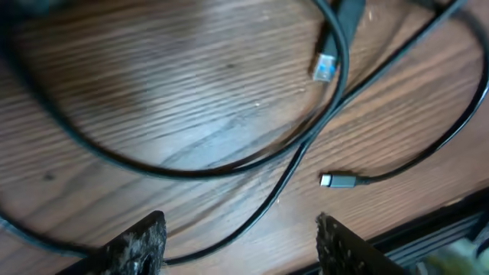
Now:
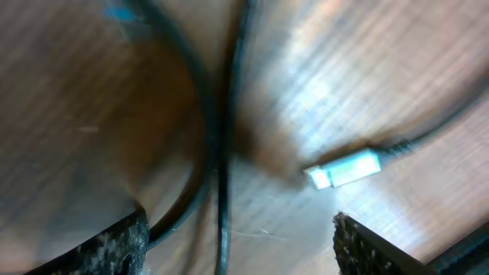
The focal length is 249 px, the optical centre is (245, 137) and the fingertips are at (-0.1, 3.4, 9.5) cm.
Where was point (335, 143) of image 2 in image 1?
[339, 164]
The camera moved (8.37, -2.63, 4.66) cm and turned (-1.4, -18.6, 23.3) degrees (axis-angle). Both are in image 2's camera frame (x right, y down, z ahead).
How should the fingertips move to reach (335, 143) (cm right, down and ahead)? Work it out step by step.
Match in image 1: (339, 164)
Lens distortion: small
With the camera's turn undone = (339, 164) rotated by (1.4, 18.6, -23.3) degrees = (449, 97)
Shift in x = 449 − 335 = 114 px
Pixels from centre = 449 − 245 = 204 px
Depth = (focal length × move right − pixels from centre × move ahead) / shift = (249 × 8.37 − 204 × 4.66) / 114 = (2084.13 − 950.64) / 114 = 1133.49 / 114 = 9.9 cm
Right of the camera = (x − centre x) × depth / focal length = (335 − 245) × 9.9 / 249 = 3.6 cm
Down from the camera = (y − centre y) × depth / focal length = (143 − 137) × 9.9 / 249 = 0.2 cm
Offset = (right, down, depth) − fingertips = (3.6, 0.2, 9.9) − (-0.1, 3.4, 9.5) = (3.7, -3.2, 0.4) cm
Would closing now pinch that exact spot? no
